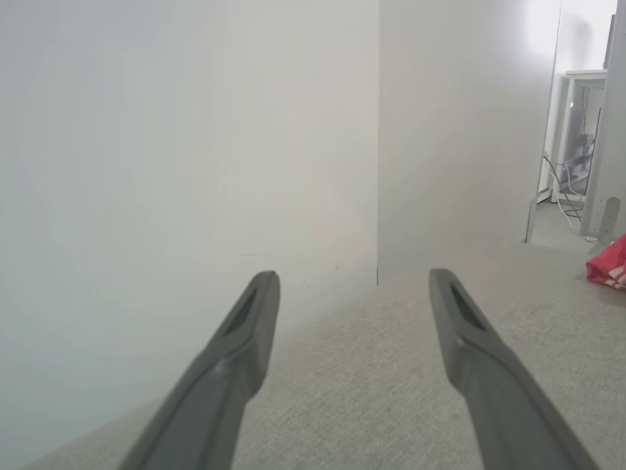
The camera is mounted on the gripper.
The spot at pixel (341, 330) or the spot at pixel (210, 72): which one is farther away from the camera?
The more distant is the spot at pixel (210, 72).

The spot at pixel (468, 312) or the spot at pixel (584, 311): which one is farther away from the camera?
The more distant is the spot at pixel (584, 311).

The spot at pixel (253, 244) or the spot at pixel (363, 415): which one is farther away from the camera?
The more distant is the spot at pixel (253, 244).

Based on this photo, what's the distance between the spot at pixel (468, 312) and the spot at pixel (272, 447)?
roughly 17.1 cm

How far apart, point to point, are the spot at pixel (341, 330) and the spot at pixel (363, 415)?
Straight line: 10.6 cm.

